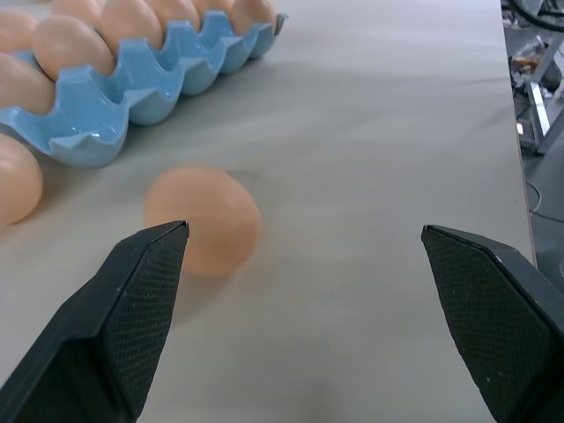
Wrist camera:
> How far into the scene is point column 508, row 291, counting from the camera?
2.6 inches.
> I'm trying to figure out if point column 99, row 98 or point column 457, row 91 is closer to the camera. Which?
Point column 99, row 98.
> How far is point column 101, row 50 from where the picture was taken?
8.3 inches.
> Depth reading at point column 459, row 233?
3.5 inches.
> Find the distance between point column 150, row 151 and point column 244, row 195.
4.1 inches.
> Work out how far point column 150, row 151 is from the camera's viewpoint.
8.5 inches.
